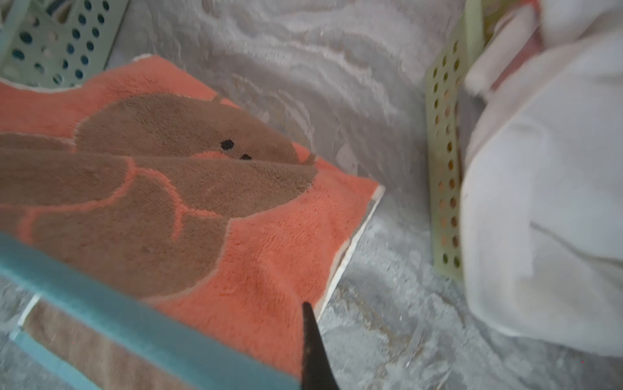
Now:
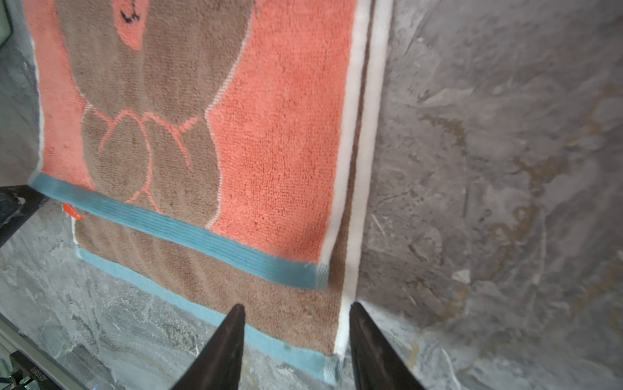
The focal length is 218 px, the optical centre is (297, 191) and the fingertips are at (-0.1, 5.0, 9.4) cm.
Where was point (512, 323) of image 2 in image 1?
out of view
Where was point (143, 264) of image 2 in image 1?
[107, 379]
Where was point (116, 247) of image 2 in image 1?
[76, 348]
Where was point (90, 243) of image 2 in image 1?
[40, 331]
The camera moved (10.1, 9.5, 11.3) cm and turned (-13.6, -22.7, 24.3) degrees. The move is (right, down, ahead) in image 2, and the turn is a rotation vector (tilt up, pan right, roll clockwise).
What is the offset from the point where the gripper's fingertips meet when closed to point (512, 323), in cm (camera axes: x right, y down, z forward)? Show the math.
In image 1: out of view, so can't triangulate
Depth by eye: about 8.2 cm
Right of the camera: about 8.1 cm
Down from the camera: about 4.6 cm
From the fingertips = (right, down, depth) - fingertips = (8.1, 4.6, 8.2) - (-0.1, 5.0, 9.4) = (8.2, -0.4, -1.2) cm
Between the fingers? no
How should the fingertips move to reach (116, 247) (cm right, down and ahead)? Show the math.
In image 1: (76, 348)
Lens distortion: small
With the camera's turn undone = (76, 348) rotated by (13.6, 22.7, -24.3) degrees = (265, 297)
Parallax in x = 265 - 116 = 149 px
Pixels from centre = 265 - 297 = -32 px
Depth = (focal length * move right - pixels from centre * move ahead) / parallax = (218 * 10.1 - (-32) * 11.3) / 149 = (2201.8 - (-361.6)) / 149 = 2563.4 / 149 = 17.2 cm
Right of the camera: about -14.3 cm
Down from the camera: about 4.2 cm
From the fingertips = (right, down, depth) - fingertips = (-14.3, 4.2, 17.2) - (-0.1, 5.0, 9.4) = (-14.2, -0.8, 7.8) cm
Between the fingers? no
